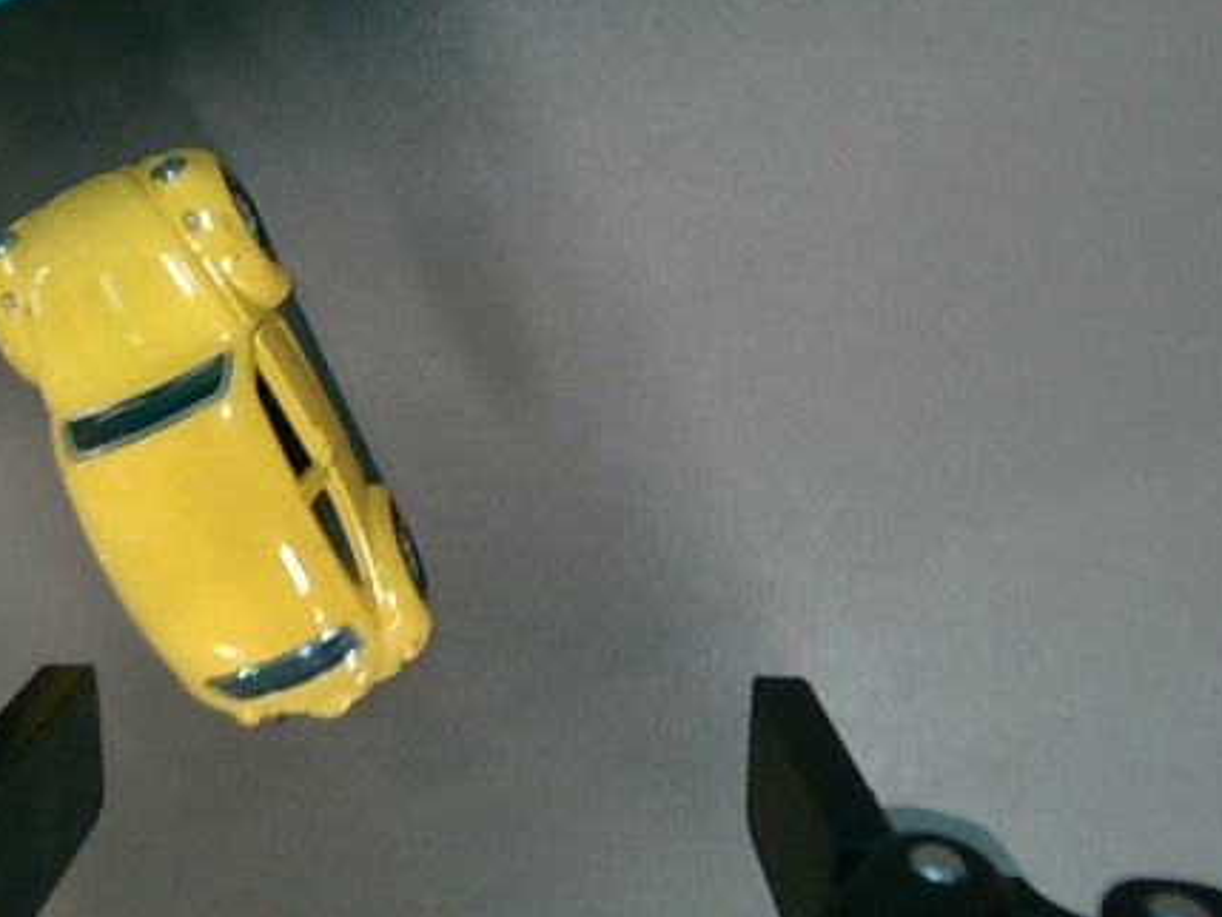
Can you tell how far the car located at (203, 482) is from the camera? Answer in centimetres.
17.5
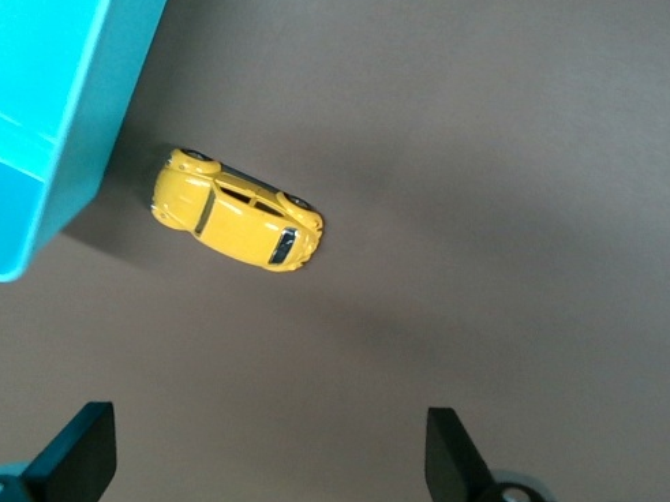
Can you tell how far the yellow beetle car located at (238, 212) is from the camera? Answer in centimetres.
30.5
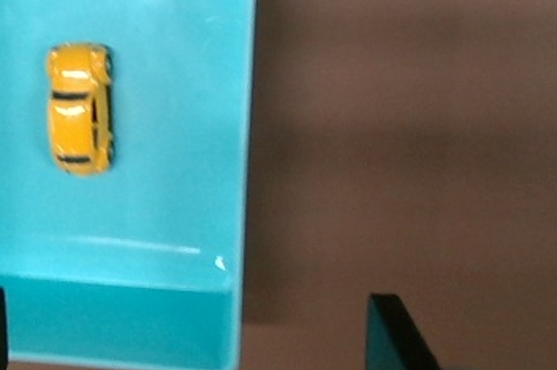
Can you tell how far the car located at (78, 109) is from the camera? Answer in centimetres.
46.3
